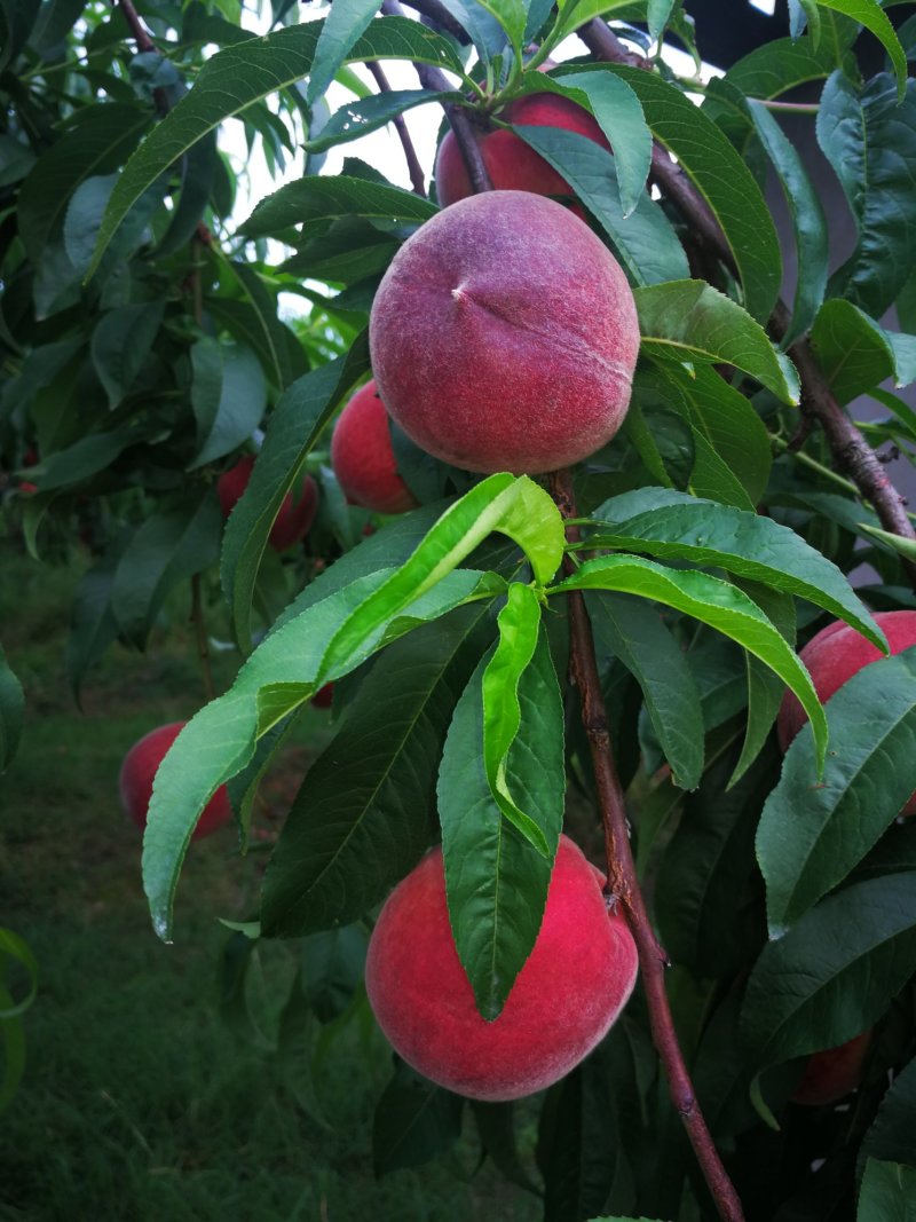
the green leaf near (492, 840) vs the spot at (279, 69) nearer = The green leaf near (492, 840)
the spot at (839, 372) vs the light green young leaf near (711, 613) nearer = The light green young leaf near (711, 613)
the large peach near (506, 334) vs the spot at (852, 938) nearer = The large peach near (506, 334)
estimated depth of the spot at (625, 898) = 0.47m
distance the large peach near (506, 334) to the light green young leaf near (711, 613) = 0.09m
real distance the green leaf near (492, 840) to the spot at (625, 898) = 0.07m
